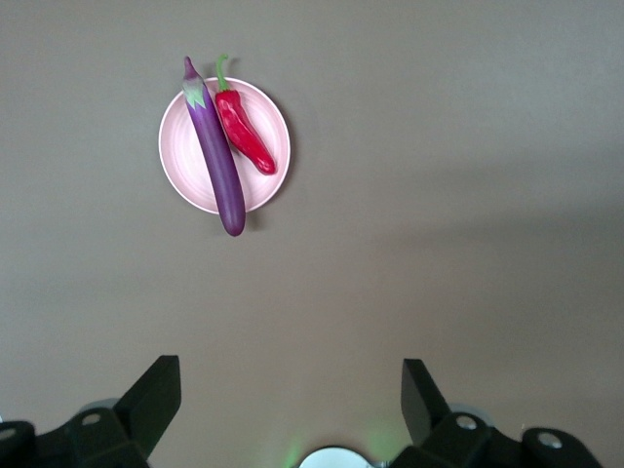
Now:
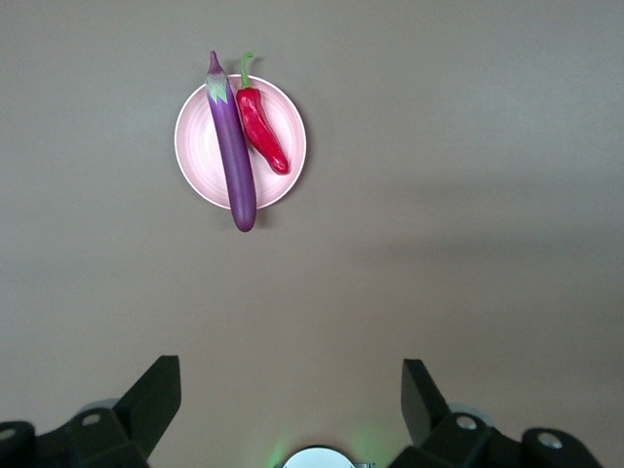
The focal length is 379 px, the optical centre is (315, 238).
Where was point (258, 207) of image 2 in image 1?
[247, 210]
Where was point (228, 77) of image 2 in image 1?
[205, 81]
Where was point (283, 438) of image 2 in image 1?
[295, 440]
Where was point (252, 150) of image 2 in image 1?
[236, 153]
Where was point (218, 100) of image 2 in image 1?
[196, 106]
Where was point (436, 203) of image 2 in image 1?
[431, 191]
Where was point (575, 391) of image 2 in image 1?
[598, 378]
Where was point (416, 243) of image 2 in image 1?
[414, 234]
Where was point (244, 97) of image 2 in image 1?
[221, 100]
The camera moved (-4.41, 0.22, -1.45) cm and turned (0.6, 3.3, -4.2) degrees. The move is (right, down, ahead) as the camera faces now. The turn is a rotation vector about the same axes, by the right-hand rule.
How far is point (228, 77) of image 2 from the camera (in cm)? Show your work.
In image 1: (205, 81)
Lens distortion: small
Without the rotation = (205, 81) rotated by (-0.6, -3.3, 4.2) degrees = (193, 74)
Disparity in x = 193 - 228 = -35 px
Pixels from centre = 193 - 315 = -122 px
Depth = (focal length * move right - pixels from centre * move ahead) / disparity = (379 * (-4.41) - (-122) * (-1.45)) / (-35) = (-1671.39 - 176.9) / (-35) = -1848.29 / (-35) = 52.8 cm
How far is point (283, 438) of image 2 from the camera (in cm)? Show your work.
In image 1: (295, 440)
Lens distortion: small
Without the rotation = (295, 440) rotated by (-0.6, -3.3, 4.2) degrees = (258, 443)
Disparity in x = 258 - 283 = -25 px
Pixels from centre = 258 - 315 = -57 px
Depth = (focal length * move right - pixels from centre * move ahead) / disparity = (379 * (-4.41) - (-57) * (-1.45)) / (-25) = (-1671.39 - 82.65) / (-25) = -1754.04 / (-25) = 70.2 cm
